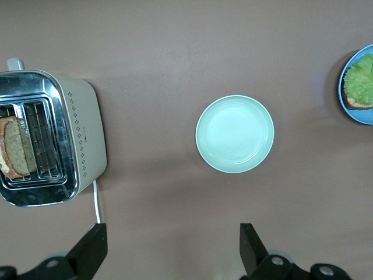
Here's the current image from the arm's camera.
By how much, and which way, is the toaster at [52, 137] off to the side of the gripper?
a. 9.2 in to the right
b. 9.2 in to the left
b.
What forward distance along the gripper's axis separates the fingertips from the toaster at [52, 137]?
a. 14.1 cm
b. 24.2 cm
b.
